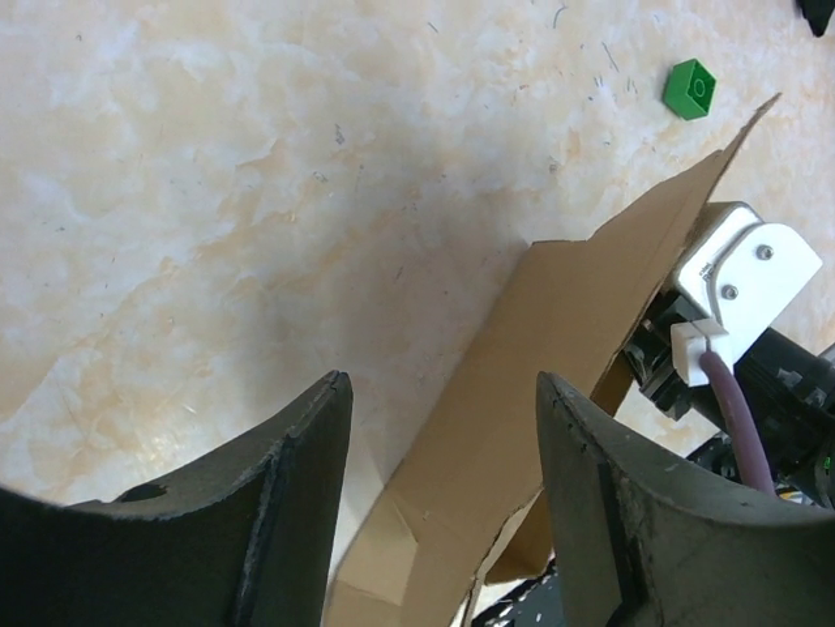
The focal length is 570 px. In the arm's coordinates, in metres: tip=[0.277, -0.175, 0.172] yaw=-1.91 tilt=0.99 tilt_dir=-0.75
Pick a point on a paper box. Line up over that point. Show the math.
Paper box: pixel (573, 297)
Going straight down, the gripper lands at: (280, 352)
Gap right in the image ≈ 0.112 m
Gap up in the image ≈ 0.028 m
Image right, in the arm's axes = (cos(yaw), sin(yaw)) = (cos(-1.91), sin(-1.91)) = (-0.333, -0.943)
Image up, in the arm's axes = (-sin(yaw), cos(yaw)) = (0.943, -0.333)
Move = gap right * image right + gap up * image up = 0.112 * (-0.333, -0.943) + 0.028 * (0.943, -0.333) = (-0.011, -0.115) m
Goal = tip + move = (0.277, -0.175) + (-0.011, -0.115) = (0.266, -0.290) m
Length of the move = sqrt((-0.011)^2 + (-0.115)^2) = 0.116 m
Lined up before moving (within 0.02 m)? 0.116 >= 0.02, so no
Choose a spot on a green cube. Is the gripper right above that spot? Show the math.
Green cube: pixel (688, 94)
Going straight down, the gripper lands at: (280, 352)
Gap right in the image ≈ 0.305 m
Gap up in the image ≈ 0.188 m
Image right, in the arm's axes = (cos(yaw), sin(yaw)) = (cos(-1.91), sin(-1.91)) = (-0.333, -0.943)
Image up, in the arm's axes = (-sin(yaw), cos(yaw)) = (0.943, -0.333)
Move = gap right * image right + gap up * image up = 0.305 * (-0.333, -0.943) + 0.188 * (0.943, -0.333) = (0.076, -0.350) m
Goal = tip + move = (0.277, -0.175) + (0.076, -0.350) = (0.353, -0.525) m
Length of the move = sqrt(0.076^2 + (-0.350)^2) = 0.358 m
Lined up (within 0.02 m)? 0.358 >= 0.02, so no
